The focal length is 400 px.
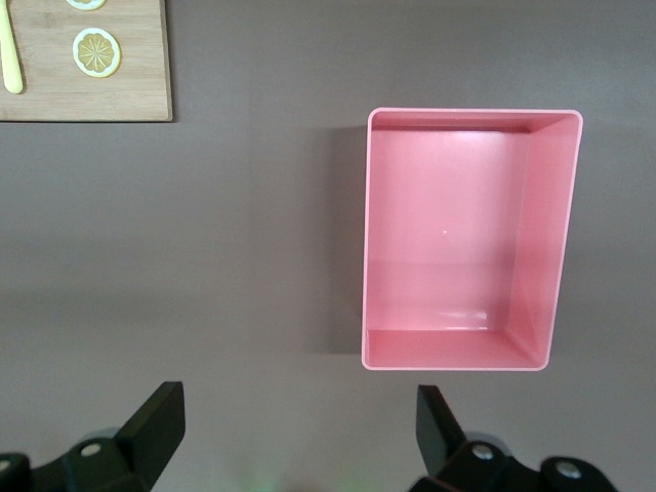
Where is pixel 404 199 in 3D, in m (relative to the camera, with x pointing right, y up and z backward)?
(0.104, 0.068, -0.561)

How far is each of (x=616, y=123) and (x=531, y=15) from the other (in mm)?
187

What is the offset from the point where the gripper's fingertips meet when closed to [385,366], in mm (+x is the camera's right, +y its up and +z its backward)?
(81, -92, -342)

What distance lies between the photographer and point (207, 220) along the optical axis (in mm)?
569

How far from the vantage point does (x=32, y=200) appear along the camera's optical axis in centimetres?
56.3

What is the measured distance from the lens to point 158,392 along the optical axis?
5.46 inches

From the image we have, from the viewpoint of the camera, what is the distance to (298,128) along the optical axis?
1.774 feet

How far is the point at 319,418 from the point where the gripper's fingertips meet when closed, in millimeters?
523

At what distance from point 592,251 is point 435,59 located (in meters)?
0.36

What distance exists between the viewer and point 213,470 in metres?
0.66

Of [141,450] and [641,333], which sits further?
[641,333]

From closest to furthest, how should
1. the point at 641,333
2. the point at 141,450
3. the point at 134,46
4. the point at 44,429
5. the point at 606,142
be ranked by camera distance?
the point at 141,450 < the point at 134,46 < the point at 606,142 < the point at 641,333 < the point at 44,429

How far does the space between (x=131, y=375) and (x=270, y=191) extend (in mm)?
370

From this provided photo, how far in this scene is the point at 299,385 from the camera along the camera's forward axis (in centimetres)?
62.6

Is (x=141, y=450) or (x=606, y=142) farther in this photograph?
(x=606, y=142)

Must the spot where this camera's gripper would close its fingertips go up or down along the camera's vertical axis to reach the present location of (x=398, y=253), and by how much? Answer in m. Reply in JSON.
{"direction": "up", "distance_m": 0.051}

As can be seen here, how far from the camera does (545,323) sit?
1.678 ft

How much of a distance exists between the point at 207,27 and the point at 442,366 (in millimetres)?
534

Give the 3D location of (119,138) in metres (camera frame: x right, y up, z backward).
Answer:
(-0.292, 0.150, -0.544)

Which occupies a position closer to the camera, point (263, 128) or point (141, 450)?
point (141, 450)

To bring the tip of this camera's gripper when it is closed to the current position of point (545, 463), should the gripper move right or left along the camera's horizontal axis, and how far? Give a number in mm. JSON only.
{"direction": "right", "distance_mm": 65}

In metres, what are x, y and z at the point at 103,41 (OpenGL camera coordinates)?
(-0.292, 0.264, -0.503)

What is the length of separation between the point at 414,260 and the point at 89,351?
0.52 meters

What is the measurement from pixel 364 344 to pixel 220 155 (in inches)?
12.66

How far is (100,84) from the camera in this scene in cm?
51.6

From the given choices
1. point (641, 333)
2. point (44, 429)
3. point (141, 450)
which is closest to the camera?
point (141, 450)

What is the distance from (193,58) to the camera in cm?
52.1
